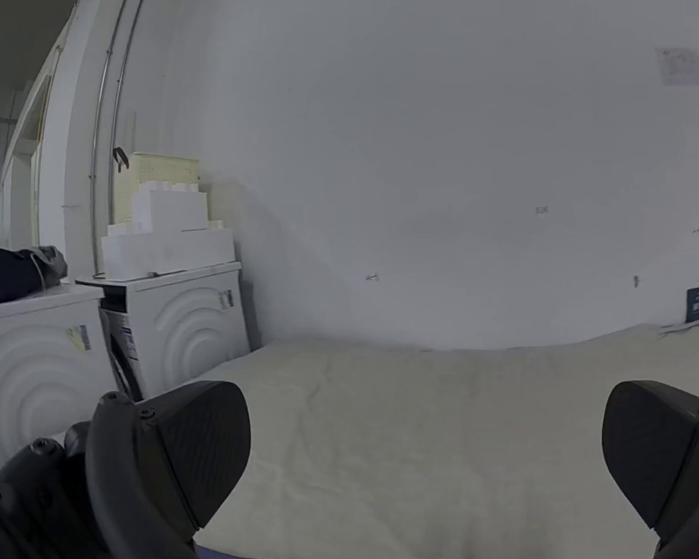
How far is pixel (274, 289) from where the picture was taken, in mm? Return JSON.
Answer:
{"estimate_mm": 1514}
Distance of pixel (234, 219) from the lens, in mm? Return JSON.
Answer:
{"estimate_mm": 1569}
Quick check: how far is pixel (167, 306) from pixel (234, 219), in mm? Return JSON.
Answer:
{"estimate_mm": 619}
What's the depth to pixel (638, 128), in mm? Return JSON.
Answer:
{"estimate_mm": 732}
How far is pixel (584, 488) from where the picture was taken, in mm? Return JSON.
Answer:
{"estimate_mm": 369}
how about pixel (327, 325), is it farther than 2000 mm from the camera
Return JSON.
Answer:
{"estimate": false}
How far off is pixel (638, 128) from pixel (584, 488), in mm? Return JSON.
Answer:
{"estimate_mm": 1116}
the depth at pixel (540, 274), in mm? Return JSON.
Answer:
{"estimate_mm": 993}
